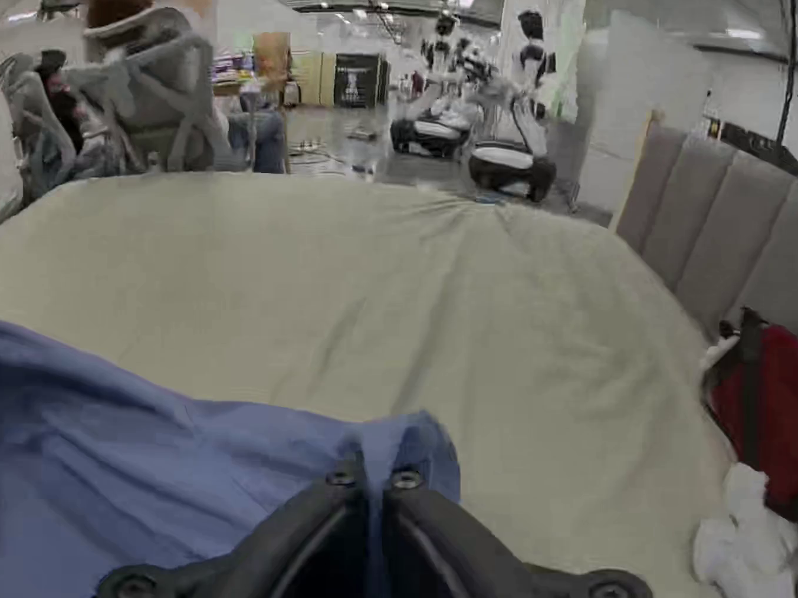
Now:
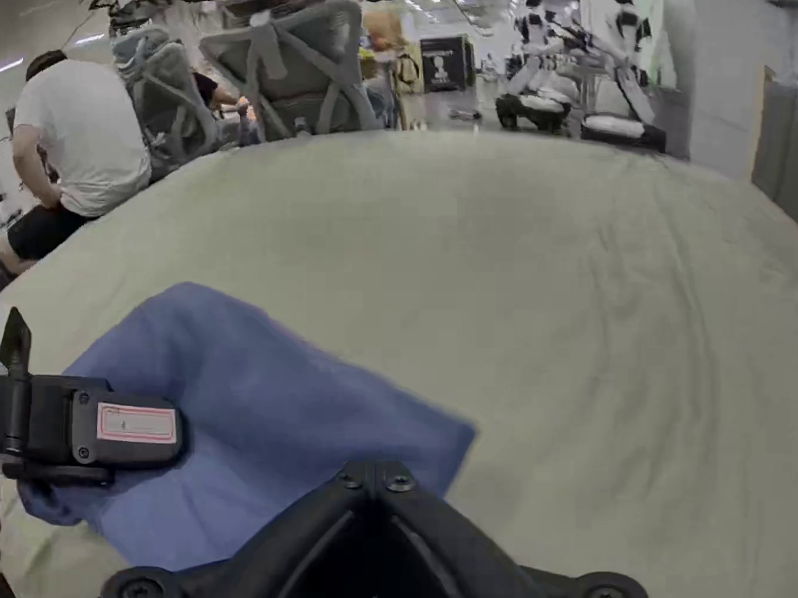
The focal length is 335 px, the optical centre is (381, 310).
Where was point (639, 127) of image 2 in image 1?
[527, 158]
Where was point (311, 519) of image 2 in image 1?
on the gripper
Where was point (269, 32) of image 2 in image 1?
[121, 70]
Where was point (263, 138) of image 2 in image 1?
[123, 168]
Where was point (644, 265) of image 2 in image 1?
[356, 377]
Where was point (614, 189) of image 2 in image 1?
[402, 260]
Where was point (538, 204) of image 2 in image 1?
[287, 288]
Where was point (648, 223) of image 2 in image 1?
[411, 309]
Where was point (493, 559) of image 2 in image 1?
on the gripper
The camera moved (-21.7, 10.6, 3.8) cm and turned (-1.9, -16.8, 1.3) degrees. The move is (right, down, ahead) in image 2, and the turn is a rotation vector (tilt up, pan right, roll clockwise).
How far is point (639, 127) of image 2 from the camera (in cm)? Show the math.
Match in image 1: (527, 158)
Lens distortion: too large to triangulate
Depth: about 178.7 cm
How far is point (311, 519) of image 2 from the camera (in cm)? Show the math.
Match in image 1: it moves with the camera, so can't triangulate
Depth: about 7.1 cm
